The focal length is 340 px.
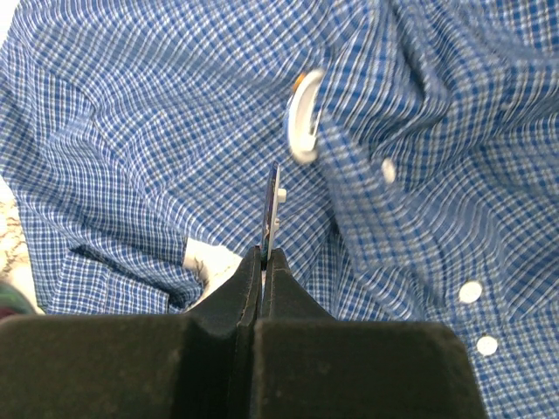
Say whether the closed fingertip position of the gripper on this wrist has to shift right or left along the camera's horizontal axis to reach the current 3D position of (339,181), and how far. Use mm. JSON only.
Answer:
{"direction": "right", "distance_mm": 33}

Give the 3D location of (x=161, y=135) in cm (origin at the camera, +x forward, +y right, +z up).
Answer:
(22.5, -8.0, 5.1)

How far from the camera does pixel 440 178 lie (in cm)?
20.0

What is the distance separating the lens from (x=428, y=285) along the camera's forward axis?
0.599ft

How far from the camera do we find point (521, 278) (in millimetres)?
197

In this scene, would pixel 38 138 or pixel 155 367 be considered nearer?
pixel 155 367

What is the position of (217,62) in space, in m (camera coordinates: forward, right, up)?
(0.206, -0.039, 0.092)

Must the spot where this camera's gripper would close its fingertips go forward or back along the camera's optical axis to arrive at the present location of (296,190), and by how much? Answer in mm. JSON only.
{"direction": "forward", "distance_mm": 67}

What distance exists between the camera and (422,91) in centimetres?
14.7

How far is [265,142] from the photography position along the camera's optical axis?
21.1 cm

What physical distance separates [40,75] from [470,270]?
31.7 cm

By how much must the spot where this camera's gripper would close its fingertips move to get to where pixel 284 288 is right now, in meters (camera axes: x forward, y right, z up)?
(-0.051, 0.007, -0.003)

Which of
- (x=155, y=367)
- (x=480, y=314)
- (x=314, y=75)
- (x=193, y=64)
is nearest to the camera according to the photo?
(x=155, y=367)

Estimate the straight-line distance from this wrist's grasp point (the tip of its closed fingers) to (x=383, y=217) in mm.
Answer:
57

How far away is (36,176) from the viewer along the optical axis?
0.904ft

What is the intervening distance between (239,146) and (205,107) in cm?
4.4

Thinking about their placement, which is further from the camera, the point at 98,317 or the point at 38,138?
the point at 38,138

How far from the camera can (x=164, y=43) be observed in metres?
0.214

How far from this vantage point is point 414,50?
146mm

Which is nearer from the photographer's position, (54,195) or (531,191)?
(531,191)

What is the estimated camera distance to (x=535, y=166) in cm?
18.8

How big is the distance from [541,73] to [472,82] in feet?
0.095

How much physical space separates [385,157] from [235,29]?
0.113m

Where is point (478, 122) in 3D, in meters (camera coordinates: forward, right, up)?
(0.161, 0.093, 0.043)

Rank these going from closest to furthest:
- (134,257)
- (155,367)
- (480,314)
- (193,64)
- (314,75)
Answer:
(155,367) → (314,75) → (480,314) → (193,64) → (134,257)

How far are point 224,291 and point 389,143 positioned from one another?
0.114m

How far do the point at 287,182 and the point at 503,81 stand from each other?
0.403 ft
